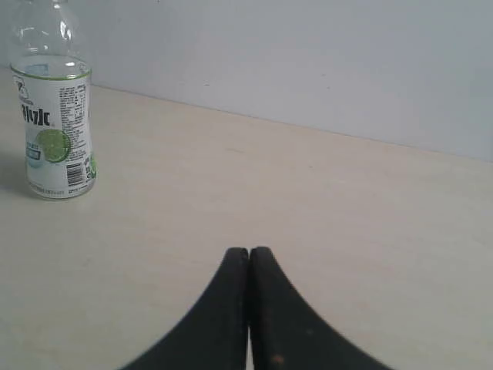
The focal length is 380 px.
How far off is the bottle label from the hand's fingertips (millimetres)? Answer in a sentence.
Answer: The straight-line distance between the gripper tips and the bottle label is 292 mm.
